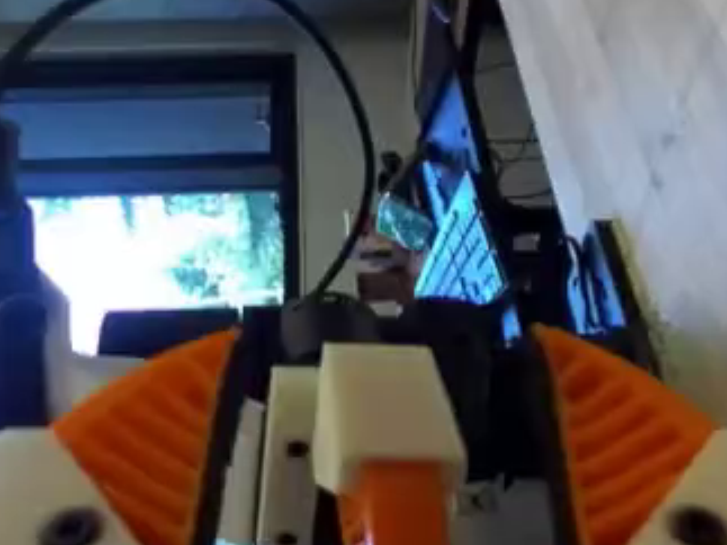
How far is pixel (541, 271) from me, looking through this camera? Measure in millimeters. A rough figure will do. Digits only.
656
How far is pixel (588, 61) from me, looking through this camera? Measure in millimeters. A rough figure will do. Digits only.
512
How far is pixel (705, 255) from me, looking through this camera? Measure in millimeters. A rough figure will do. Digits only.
366
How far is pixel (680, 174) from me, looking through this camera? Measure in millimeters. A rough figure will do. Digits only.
387
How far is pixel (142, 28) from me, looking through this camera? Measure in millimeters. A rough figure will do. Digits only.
3314
